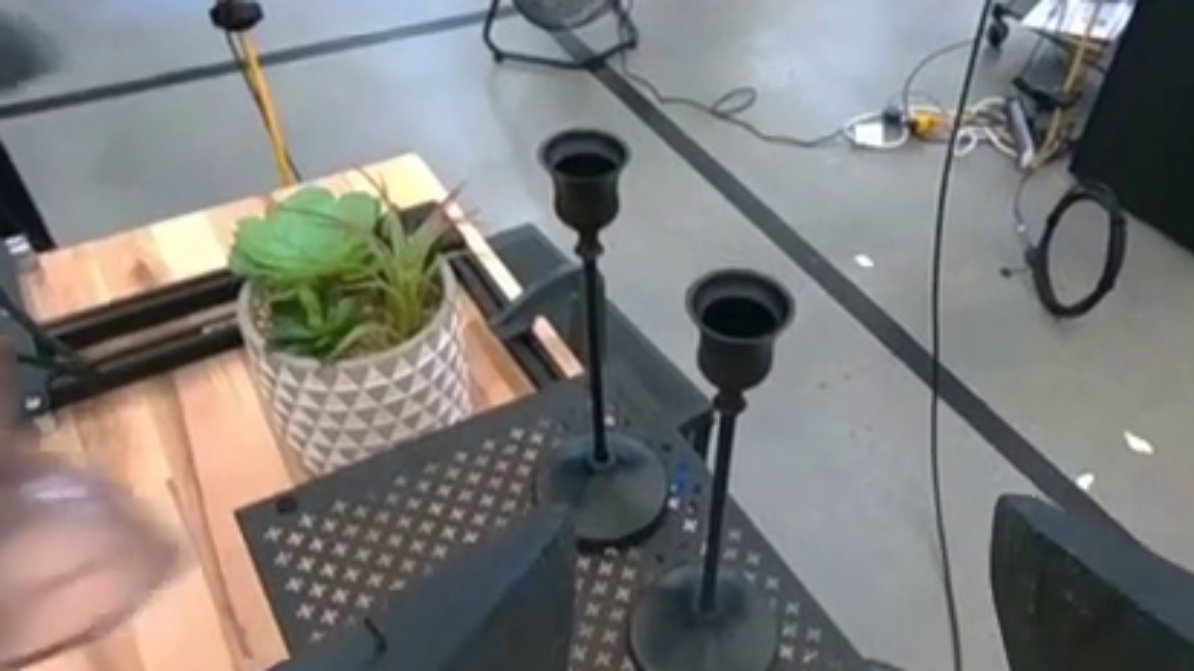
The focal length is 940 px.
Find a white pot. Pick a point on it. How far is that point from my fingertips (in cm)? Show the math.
Where the fingertips would meet: pixel (795, 536), depth ~ 10.9 cm
White pot: pixel (348, 409), depth ~ 56.7 cm
Ahead = object depth - fingertip depth = 56.7 - 10.9 = 45.8 cm
Right of the fingertips ~ -22.6 cm
Down from the fingertips ~ 0.2 cm
Total distance = sqrt(ahead**2 + right**2 + down**2) = sqrt(45.8**2 + (-22.6)**2 + 0.2**2) = 51.1 cm
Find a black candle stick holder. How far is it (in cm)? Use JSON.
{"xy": [701, 626], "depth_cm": 42.2}
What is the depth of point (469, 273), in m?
0.78
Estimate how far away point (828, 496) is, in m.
1.78
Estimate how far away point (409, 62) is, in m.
2.65
